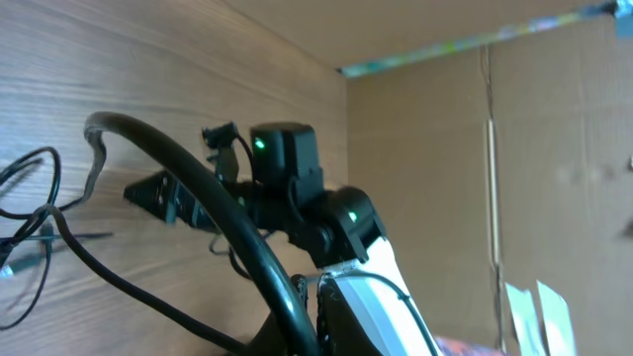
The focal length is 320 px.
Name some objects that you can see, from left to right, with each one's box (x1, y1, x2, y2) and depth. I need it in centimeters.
- brown cardboard panel: [0, 0, 347, 356]; 60.4 cm
- brown cardboard panel: [226, 0, 595, 66]; 83.9 cm
- brown cardboard panel: [348, 50, 488, 137]; 93.0 cm
- brown cardboard panel: [349, 124, 496, 345]; 94.8 cm

